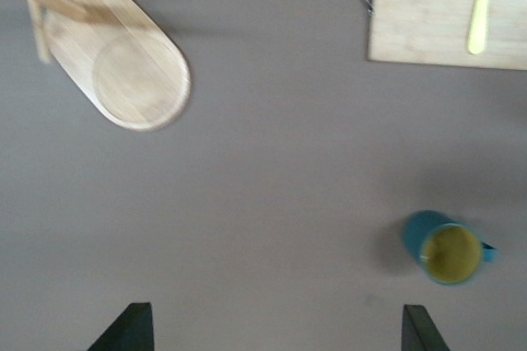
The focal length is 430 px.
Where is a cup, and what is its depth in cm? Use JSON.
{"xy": [447, 248], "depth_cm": 59.1}
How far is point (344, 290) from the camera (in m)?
0.634
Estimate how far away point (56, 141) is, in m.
0.593
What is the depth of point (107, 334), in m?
0.128
